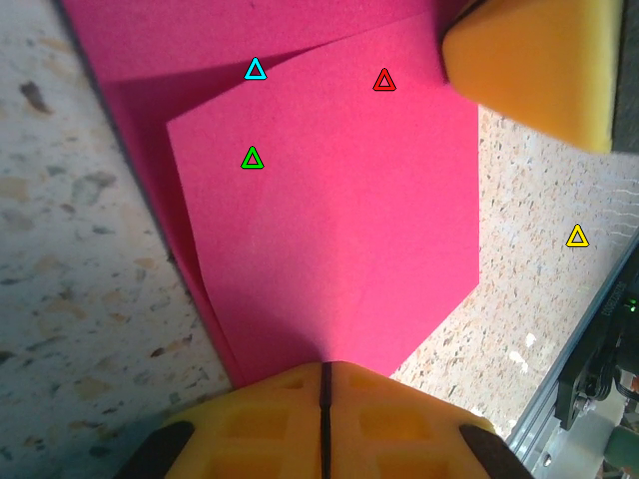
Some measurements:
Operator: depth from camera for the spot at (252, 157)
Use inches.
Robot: 2.6 in
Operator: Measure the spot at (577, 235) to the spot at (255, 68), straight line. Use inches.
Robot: 8.8 in
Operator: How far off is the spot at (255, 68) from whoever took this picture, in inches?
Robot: 2.5 in
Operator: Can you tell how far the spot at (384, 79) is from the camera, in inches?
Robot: 3.3 in
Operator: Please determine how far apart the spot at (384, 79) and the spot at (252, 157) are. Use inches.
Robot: 1.4 in
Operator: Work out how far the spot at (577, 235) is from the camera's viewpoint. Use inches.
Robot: 8.7 in
